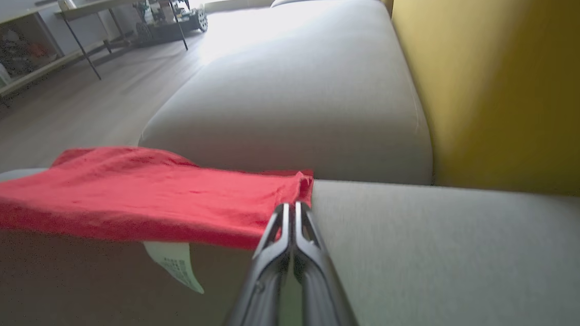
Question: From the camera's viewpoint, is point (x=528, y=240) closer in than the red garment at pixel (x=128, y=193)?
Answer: Yes.

